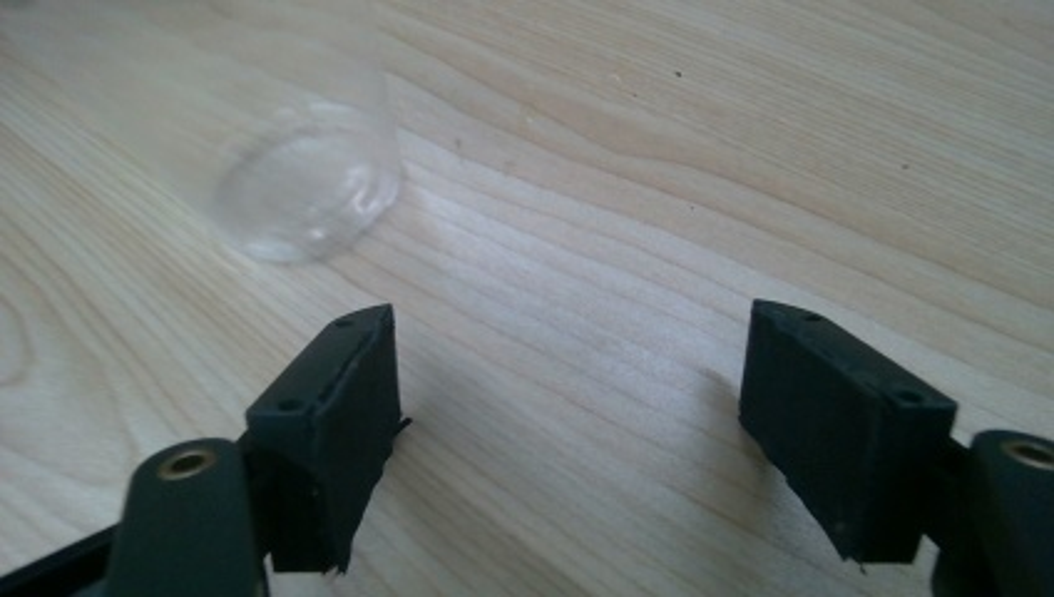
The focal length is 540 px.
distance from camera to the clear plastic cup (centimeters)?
15.0 cm
